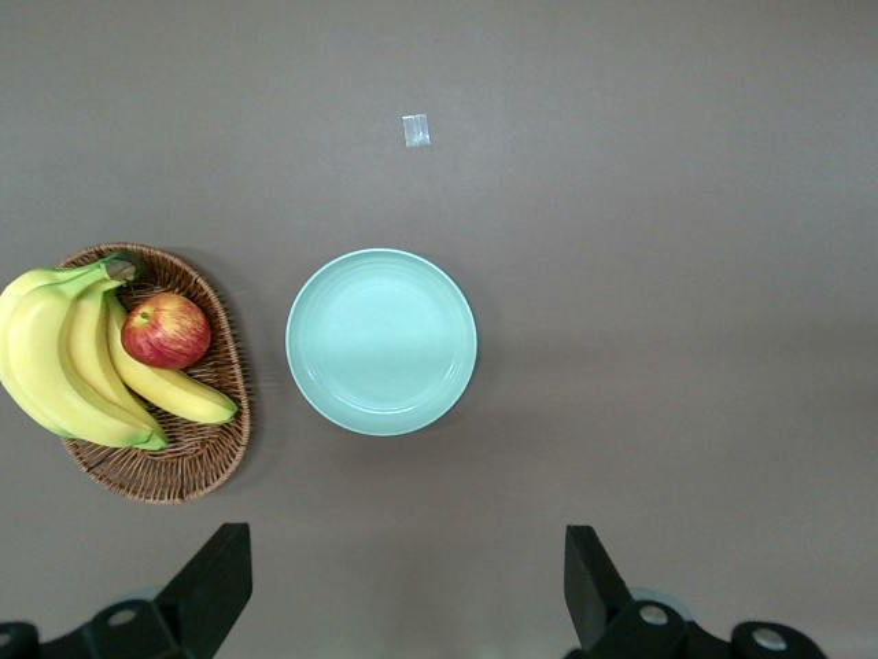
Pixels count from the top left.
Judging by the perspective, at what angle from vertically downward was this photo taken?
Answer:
10 degrees.
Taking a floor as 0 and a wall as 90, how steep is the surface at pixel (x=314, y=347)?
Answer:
22 degrees.
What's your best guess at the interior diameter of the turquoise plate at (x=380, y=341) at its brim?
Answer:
18.6 cm.
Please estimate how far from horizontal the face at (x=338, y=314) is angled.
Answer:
3 degrees.
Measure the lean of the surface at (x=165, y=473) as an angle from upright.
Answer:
60 degrees.
